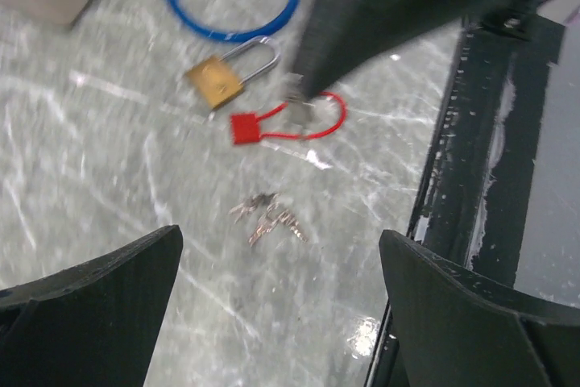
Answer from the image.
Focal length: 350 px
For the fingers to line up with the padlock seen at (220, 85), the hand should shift 8.2 centimetres left.
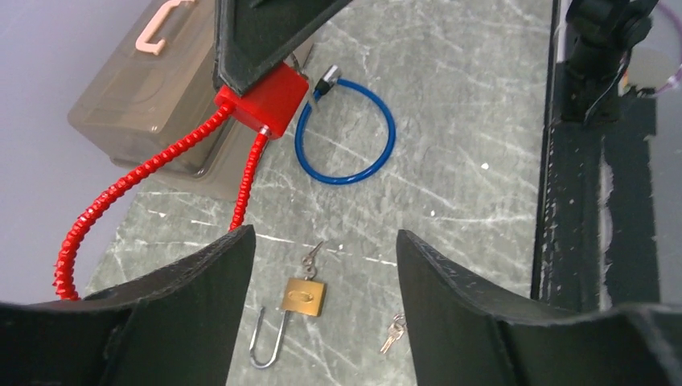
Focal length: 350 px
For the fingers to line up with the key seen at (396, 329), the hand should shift 7.8 centimetres right.
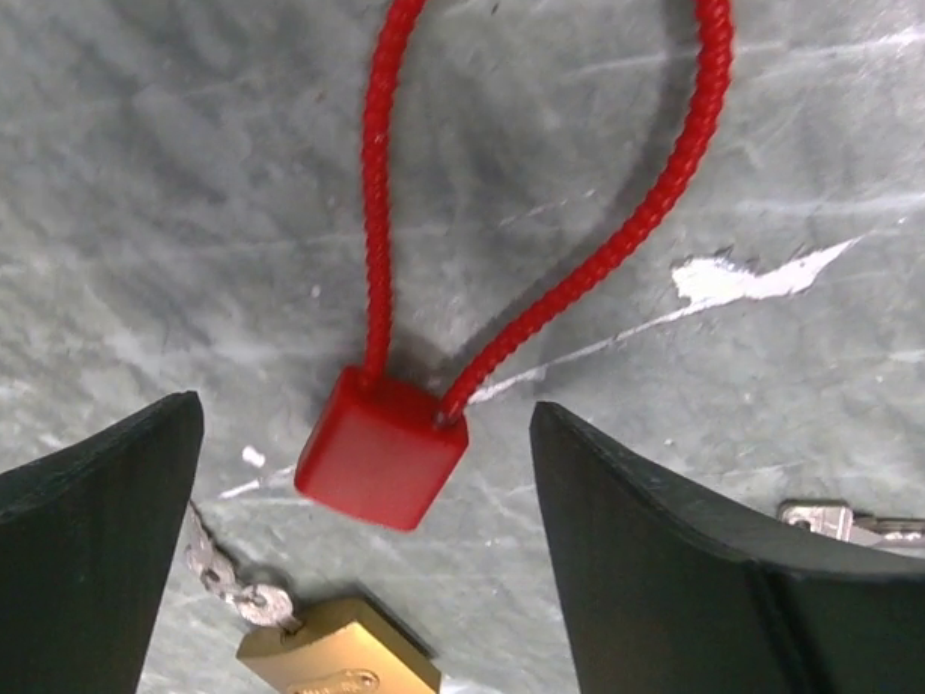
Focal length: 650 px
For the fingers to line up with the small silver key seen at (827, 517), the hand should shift 11.5 centimetres right.
